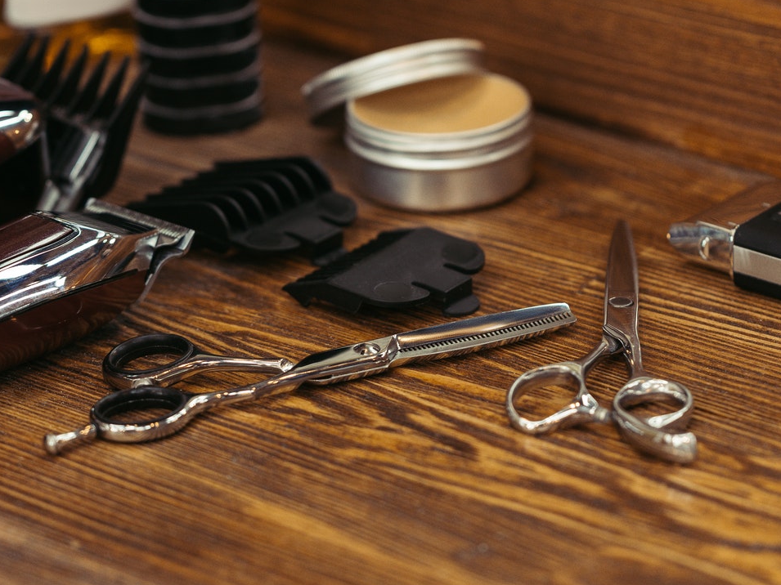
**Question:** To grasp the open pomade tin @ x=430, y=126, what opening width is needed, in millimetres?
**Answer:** 62 mm.

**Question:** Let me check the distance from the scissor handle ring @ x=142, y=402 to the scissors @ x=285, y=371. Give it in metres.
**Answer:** 0.04 m.

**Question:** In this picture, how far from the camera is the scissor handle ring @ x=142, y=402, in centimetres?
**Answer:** 74 cm.

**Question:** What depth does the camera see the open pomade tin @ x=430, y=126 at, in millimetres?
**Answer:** 860 mm.

